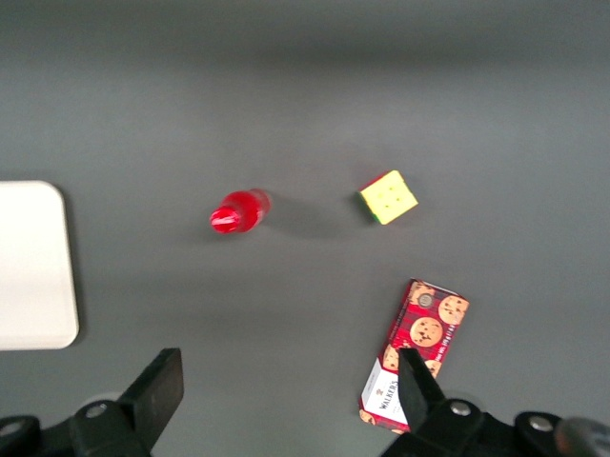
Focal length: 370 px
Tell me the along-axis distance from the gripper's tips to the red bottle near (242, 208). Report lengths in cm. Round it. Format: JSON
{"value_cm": 27}
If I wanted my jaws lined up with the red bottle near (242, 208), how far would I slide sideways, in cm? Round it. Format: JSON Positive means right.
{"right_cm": -7}
